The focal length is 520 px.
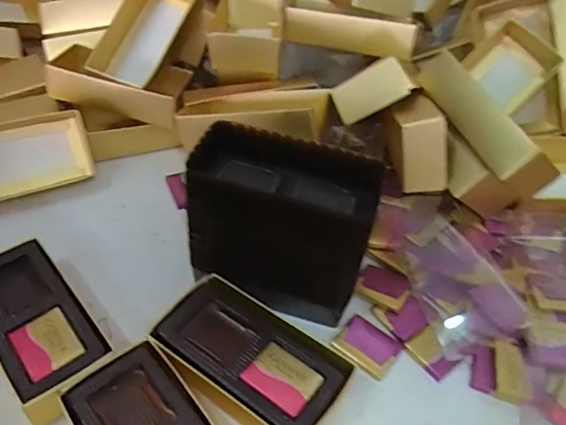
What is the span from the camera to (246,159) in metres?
0.33

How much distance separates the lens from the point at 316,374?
31.0cm

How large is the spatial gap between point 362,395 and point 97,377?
0.16 meters

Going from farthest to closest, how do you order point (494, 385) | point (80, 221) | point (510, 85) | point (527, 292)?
point (510, 85)
point (80, 221)
point (527, 292)
point (494, 385)

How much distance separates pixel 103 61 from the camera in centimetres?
45.8

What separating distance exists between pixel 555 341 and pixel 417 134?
0.17m

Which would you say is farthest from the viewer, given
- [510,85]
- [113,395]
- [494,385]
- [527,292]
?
[510,85]

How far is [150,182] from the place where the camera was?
0.46 m

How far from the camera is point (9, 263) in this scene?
348 mm

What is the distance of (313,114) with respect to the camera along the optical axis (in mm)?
380

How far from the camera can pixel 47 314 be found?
321 millimetres

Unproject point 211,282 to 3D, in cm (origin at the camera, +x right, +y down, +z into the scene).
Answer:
(-4.8, 4.7, 35.1)

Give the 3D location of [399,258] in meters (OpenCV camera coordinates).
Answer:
(0.090, 0.036, 0.405)

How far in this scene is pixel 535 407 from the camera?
1.078 feet

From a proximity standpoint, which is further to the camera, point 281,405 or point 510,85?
point 510,85

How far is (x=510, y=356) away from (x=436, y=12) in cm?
31.3

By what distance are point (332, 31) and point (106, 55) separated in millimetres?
200

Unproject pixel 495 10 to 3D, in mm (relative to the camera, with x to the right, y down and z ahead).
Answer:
(180, -171, 442)

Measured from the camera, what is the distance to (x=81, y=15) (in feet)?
1.71

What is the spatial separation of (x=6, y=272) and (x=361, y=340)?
242mm

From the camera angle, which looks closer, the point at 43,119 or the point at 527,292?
the point at 527,292

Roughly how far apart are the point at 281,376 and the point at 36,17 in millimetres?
475

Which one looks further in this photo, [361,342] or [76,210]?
[76,210]
